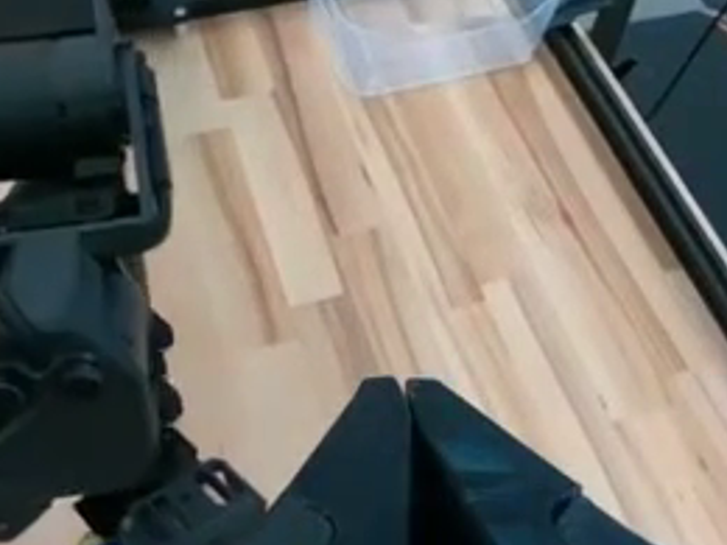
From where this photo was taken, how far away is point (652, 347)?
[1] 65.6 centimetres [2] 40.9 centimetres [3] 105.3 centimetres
1

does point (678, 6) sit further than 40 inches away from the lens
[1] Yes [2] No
1

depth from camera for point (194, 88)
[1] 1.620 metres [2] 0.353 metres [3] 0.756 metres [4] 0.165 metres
3

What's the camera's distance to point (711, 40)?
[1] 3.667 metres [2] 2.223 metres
2

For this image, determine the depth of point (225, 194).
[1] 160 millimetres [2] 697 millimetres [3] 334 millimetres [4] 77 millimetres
2

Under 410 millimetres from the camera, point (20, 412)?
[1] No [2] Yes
2

